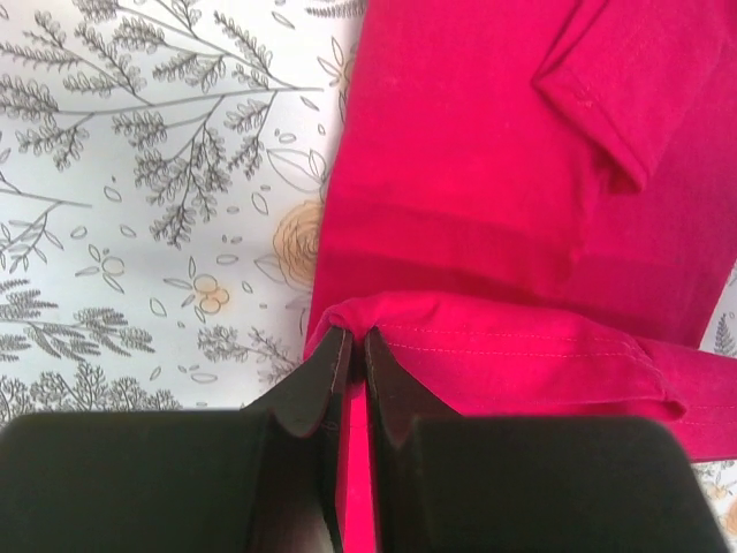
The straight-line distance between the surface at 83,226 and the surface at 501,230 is 176 millimetres.
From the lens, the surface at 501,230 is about 205 millimetres away.
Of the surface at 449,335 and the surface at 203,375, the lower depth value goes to the surface at 449,335.
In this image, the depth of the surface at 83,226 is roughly 176 millimetres.
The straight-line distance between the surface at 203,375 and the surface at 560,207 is 180 millimetres.
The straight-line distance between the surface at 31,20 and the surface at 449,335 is 182 millimetres.
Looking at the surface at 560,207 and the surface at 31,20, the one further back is the surface at 560,207.
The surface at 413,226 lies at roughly 197 millimetres from the camera.
